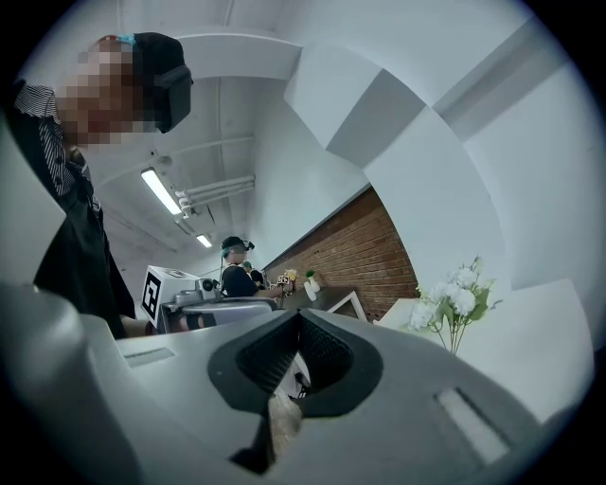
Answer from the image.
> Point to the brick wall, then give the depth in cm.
column 351, row 247, 108 cm
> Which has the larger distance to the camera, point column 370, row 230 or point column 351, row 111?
point column 370, row 230
